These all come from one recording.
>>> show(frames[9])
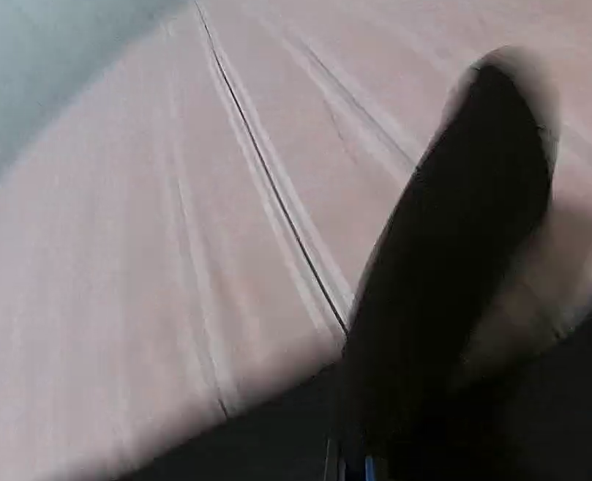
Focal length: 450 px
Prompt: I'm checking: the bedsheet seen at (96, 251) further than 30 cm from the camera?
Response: Yep.

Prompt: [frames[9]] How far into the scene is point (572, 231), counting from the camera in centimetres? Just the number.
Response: 18.8

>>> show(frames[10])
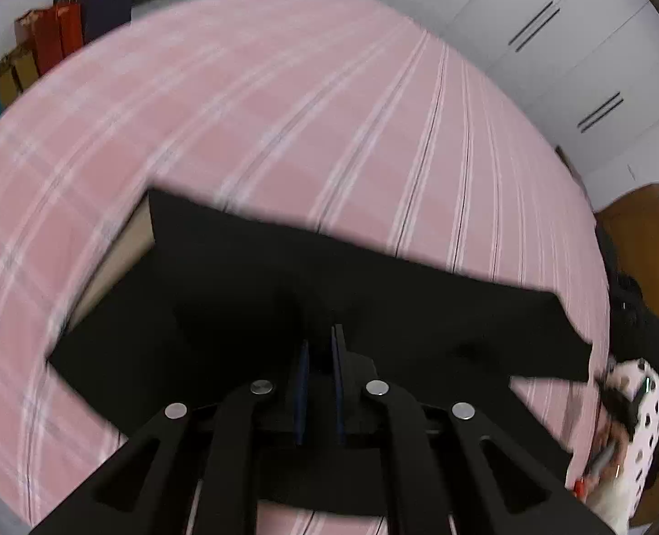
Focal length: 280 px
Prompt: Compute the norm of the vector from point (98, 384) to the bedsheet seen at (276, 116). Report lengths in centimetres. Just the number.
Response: 32.0

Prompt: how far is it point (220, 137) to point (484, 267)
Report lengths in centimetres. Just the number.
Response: 37.9

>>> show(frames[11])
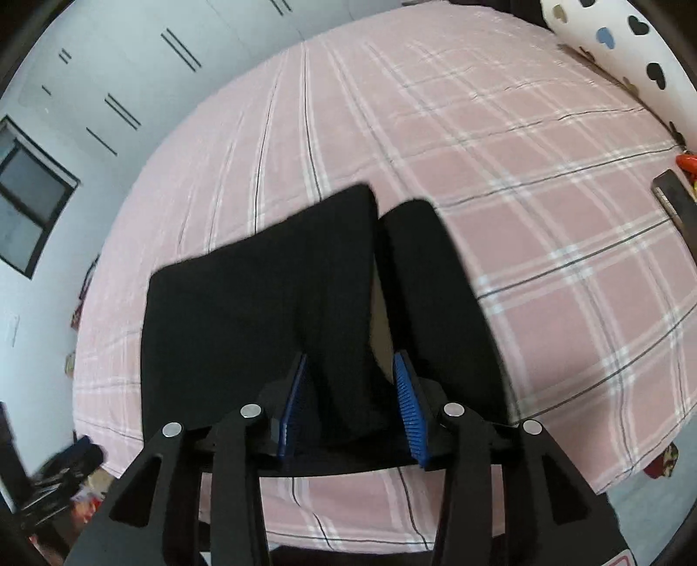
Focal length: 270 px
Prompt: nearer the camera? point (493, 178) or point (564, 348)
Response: point (564, 348)

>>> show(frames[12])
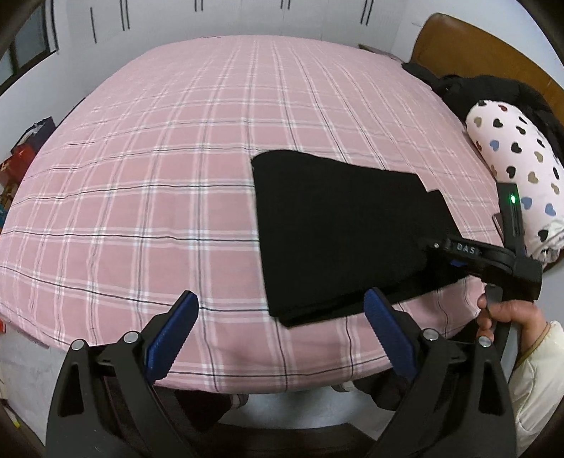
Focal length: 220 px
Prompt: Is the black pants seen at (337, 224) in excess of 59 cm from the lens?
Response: Nope.

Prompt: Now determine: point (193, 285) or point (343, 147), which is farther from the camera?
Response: point (343, 147)

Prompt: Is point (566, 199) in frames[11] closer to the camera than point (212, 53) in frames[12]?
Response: Yep.

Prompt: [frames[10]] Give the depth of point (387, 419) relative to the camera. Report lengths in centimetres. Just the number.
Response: 6.7

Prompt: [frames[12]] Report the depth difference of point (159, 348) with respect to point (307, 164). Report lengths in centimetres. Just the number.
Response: -27.9

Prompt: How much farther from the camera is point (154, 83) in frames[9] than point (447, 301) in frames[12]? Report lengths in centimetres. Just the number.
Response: 38.3

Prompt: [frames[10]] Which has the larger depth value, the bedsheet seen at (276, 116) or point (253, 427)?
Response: bedsheet seen at (276, 116)

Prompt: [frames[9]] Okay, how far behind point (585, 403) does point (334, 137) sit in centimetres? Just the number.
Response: 18.3

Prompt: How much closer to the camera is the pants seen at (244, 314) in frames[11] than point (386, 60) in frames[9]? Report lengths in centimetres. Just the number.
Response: 9.7

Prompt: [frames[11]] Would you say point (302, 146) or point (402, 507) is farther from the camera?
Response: point (302, 146)

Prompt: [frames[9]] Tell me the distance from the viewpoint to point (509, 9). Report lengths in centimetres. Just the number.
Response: 32.9

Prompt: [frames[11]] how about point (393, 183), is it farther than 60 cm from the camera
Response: Nope.

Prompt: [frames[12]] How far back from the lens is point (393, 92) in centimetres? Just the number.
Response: 63.6

